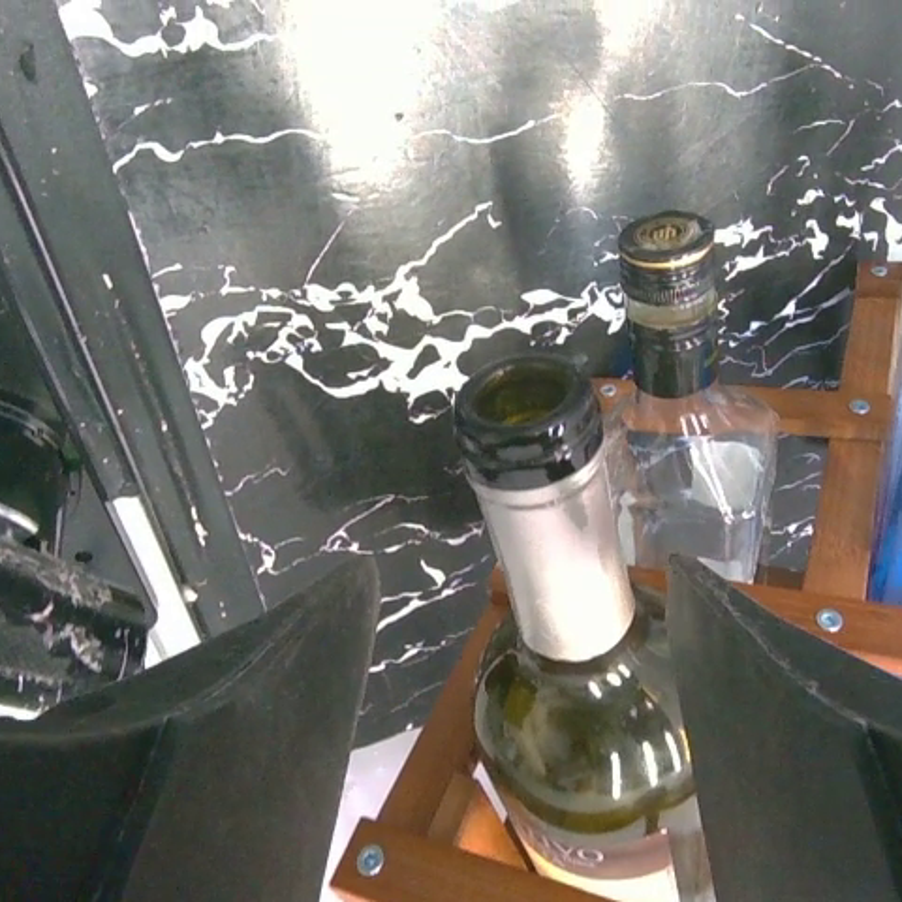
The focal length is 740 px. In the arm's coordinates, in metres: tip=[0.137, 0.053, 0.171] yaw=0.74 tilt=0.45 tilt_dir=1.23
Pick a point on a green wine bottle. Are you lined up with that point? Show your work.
Green wine bottle: at (579, 715)
Going straight down, the gripper lands at: (515, 554)
Gap right in the picture ≈ 0.015 m
Gap up in the picture ≈ -0.059 m
Picture right, in the arm's axes = (cos(yaw), sin(yaw)) = (cos(0.74), sin(0.74)) = (0.738, 0.674)
Picture up, in the arm's axes = (-sin(yaw), cos(yaw)) = (-0.674, 0.738)
Move = gap right * picture right + gap up * picture up = 0.015 * (0.738, 0.674) + (-0.059) * (-0.674, 0.738) = (0.051, -0.033) m
New position = tip + move = (0.137, 0.053) + (0.051, -0.033) = (0.188, 0.020) m
Distance to move = sqrt(0.051^2 + (-0.033)^2) = 0.061 m
Lined up (within 0.02 m)? 0.061 >= 0.02, so no
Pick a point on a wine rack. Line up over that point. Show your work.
Wine rack: at (436, 844)
Going straight down, the gripper lands at: (515, 554)
Gap right in the picture ≈ -0.025 m
Gap up in the picture ≈ -0.091 m
Picture right, in the arm's axes = (cos(yaw), sin(yaw)) = (cos(0.74), sin(0.74)) = (0.738, 0.674)
Picture up, in the arm's axes = (-sin(yaw), cos(yaw)) = (-0.674, 0.738)
Move = gap right * picture right + gap up * picture up = -0.025 * (0.738, 0.674) + (-0.091) * (-0.674, 0.738) = (0.043, -0.084) m
New position = tip + move = (0.137, 0.053) + (0.043, -0.084) = (0.180, -0.031) m
Distance to move = sqrt(0.043^2 + (-0.084)^2) = 0.094 m
Lined up before the move (within 0.02 m)? 0.094 >= 0.02, so no
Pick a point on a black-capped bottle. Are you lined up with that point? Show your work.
Black-capped bottle: at (692, 440)
Going straight down, the gripper lands at: (515, 554)
Gap right in the picture ≈ 0.095 m
Gap up in the picture ≈ -0.045 m (measured parallel to the ground, though from here the point appears above the landing spot)
Picture right, in the arm's axes = (cos(yaw), sin(yaw)) = (cos(0.74), sin(0.74)) = (0.738, 0.674)
Picture up, in the arm's axes = (-sin(yaw), cos(yaw)) = (-0.674, 0.738)
Move = gap right * picture right + gap up * picture up = 0.095 * (0.738, 0.674) + (-0.045) * (-0.674, 0.738) = (0.100, 0.031) m
New position = tip + move = (0.137, 0.053) + (0.100, 0.031) = (0.237, 0.084) m
Distance to move = sqrt(0.100^2 + 0.031^2) = 0.105 m
Lined up (within 0.02 m)? 0.105 >= 0.02, so no
